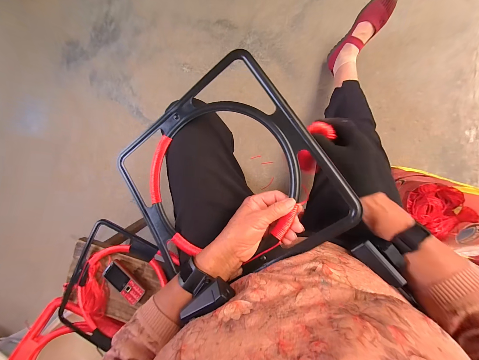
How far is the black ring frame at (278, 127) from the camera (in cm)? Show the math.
Endpoints: (205, 74), (328, 241)
Real size ≈ 35.1 cm
Apparent size = √((328 - 205)² + (241 - 74)²) = 207 px
Focal length ≈ 200 px
Depth = focal length × real size / apparent size = 200 × 35.1 / 207 = 33.9 cm
